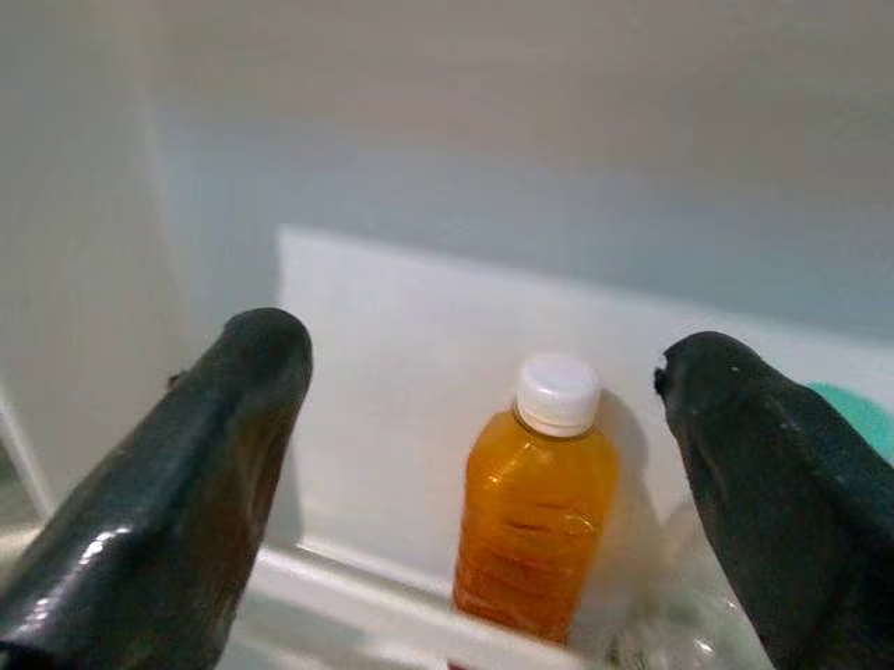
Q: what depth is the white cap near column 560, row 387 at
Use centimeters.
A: 19.9 cm
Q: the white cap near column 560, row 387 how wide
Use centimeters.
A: 2.9 cm
